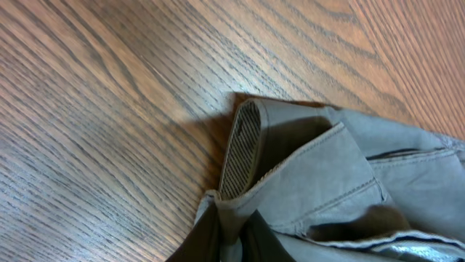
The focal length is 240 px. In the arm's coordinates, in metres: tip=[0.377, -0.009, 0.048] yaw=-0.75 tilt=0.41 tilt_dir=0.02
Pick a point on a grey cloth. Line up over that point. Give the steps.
Grey cloth: at (386, 211)
Where the gripper would land: (204, 170)
Gap right in the picture: about 0.152 m
Gap up in the picture: about -0.047 m
Picture right, in the arm's axes = (cos(yaw), sin(yaw)) = (cos(-0.75), sin(-0.75)) = (0.732, -0.682)
Picture up, in the arm's axes = (-sin(yaw), cos(yaw)) = (0.682, 0.732)
Move = gap right * picture right + gap up * picture up = 0.152 * (0.732, -0.682) + (-0.047) * (0.682, 0.732) = (0.079, -0.138) m
Target = tip + move = (0.377, -0.009) + (0.079, -0.138) = (0.456, -0.147) m
Length of the move = sqrt(0.079^2 + (-0.138)^2) = 0.159 m
Lined up to begin with (within 0.02 m)? 0.159 >= 0.02, so no
